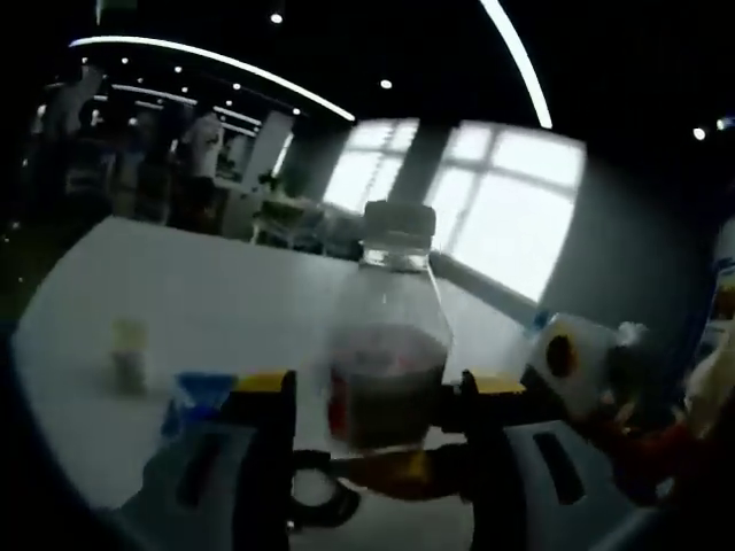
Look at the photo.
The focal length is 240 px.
Query: Which is farther away in this picture, the surface at (502,242) or the surface at (541,377)?
Result: The surface at (502,242)
Query: Find the depth of the surface at (185,395). Answer in centimetres. No need to be exact.
Result: Approximately 21 cm
Query: What depth does the camera see the surface at (533,301) at in centimetres? No need to be exact.
Result: Approximately 190 cm
Query: Who is nearer to the camera, the surface at (530,207) or the surface at (226,290)?
Result: The surface at (226,290)
